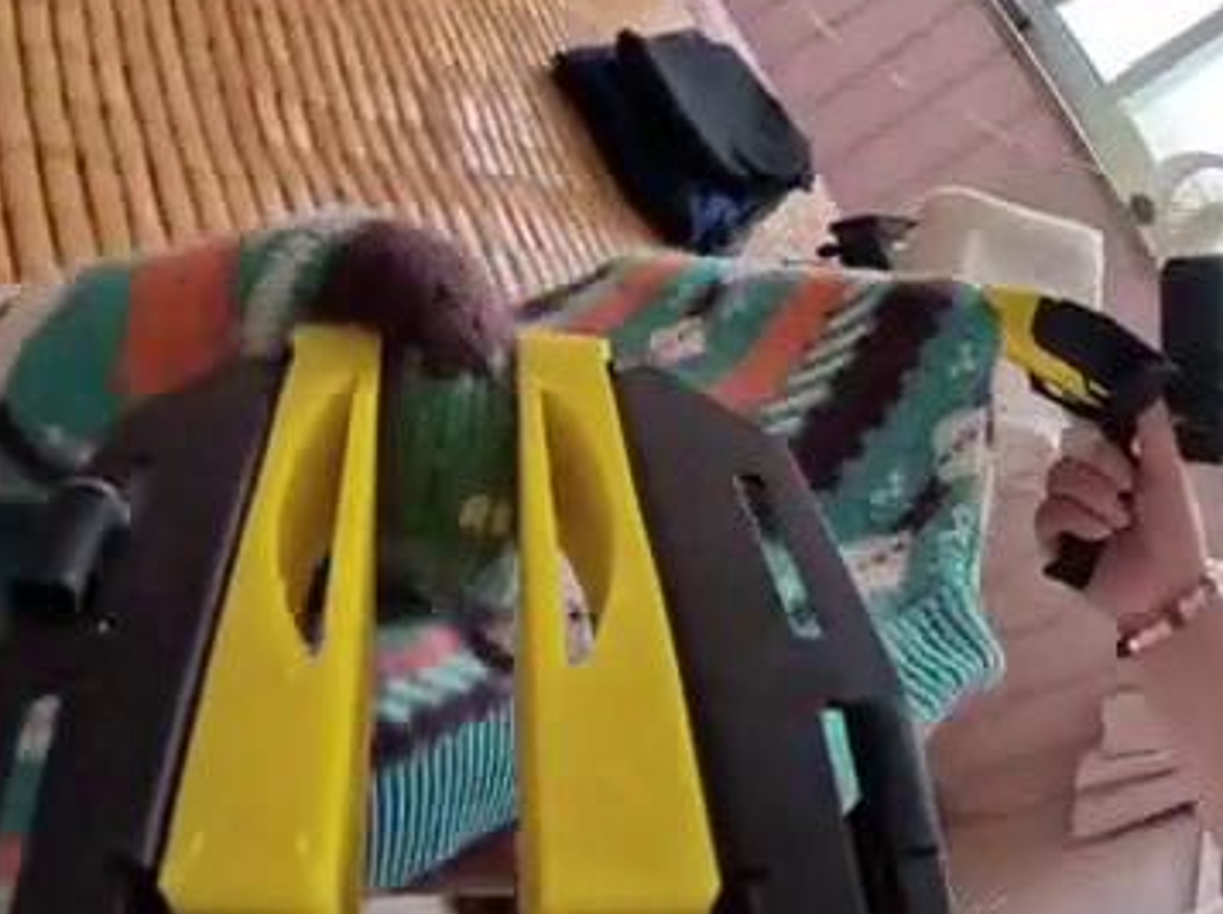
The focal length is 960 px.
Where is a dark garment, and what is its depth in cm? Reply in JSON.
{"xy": [683, 131], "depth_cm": 83.7}
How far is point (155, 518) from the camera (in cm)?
8.9
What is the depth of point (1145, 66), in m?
1.514
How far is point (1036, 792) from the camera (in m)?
1.501
